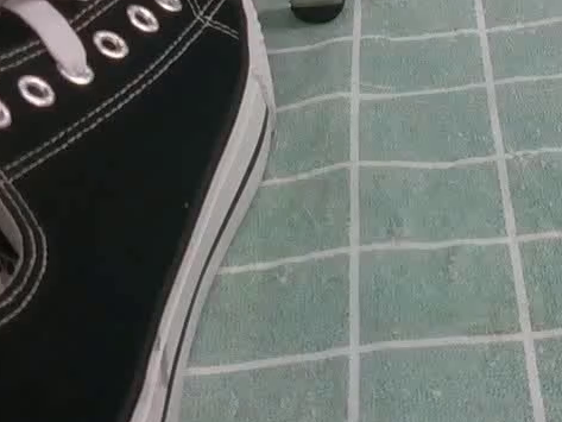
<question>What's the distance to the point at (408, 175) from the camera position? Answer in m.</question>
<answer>0.350 m</answer>
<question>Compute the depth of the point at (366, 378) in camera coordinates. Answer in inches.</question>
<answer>11.3 in</answer>
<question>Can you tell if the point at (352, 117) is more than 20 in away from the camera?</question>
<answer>no</answer>
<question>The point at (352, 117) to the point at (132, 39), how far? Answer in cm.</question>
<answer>8.0 cm</answer>
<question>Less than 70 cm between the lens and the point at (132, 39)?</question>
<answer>yes</answer>
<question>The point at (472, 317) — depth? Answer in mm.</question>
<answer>296 mm</answer>
